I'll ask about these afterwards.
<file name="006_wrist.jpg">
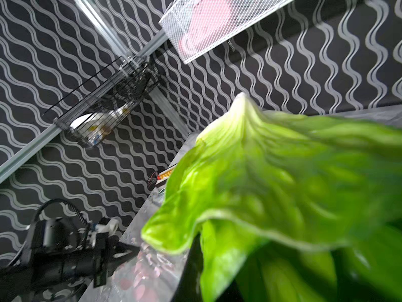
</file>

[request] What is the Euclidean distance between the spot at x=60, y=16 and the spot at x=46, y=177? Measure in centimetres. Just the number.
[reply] 50.2
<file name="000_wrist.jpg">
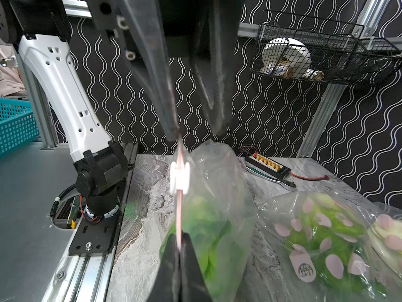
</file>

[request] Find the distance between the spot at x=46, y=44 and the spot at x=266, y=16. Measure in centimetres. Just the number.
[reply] 57.3
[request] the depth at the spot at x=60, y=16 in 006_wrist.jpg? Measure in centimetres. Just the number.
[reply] 58.5
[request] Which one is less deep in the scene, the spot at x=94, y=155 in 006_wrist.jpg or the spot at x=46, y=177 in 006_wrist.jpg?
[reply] spot at x=46, y=177 in 006_wrist.jpg
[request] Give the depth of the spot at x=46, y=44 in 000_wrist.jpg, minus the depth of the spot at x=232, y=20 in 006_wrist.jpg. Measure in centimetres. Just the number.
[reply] -9.7
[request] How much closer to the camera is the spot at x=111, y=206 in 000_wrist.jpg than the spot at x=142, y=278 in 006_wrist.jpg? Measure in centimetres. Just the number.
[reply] 12.9
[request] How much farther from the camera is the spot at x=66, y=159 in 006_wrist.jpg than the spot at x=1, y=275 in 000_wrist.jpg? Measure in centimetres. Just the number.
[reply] 36.8
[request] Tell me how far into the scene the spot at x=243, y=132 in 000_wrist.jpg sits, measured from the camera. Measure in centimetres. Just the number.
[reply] 71.5
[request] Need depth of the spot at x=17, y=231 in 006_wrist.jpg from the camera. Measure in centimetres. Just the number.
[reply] 52.6
